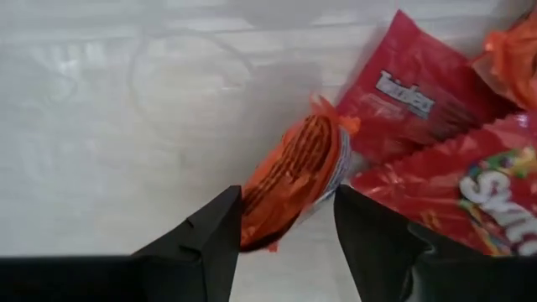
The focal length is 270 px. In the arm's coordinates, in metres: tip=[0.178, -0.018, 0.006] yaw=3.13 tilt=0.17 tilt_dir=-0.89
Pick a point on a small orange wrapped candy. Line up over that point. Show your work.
Small orange wrapped candy: pixel (293, 175)
Going straight down, the gripper lands at: (293, 197)
Gap right in the picture ≈ 0.000 m
Gap up in the picture ≈ 0.012 m
Picture right, in the arm's axes = (cos(yaw), sin(yaw)) = (cos(3.13), sin(3.13)) = (-1.000, 0.012)
Picture up, in the arm's axes = (-sin(yaw), cos(yaw)) = (-0.012, -1.000)
Move = gap right × picture right + gap up × picture up = 0.000 × (-1.000, 0.012) + 0.012 × (-0.012, -1.000) = (0.000, -0.012) m
New position = tip + move = (0.178, -0.018) + (0.000, -0.012) = (0.178, -0.030) m
Length of the move = √(0.000² + (-0.012)²) = 0.012 m
Lined up before the move (within 0.02 m)? 0.012 < 0.02, so yes
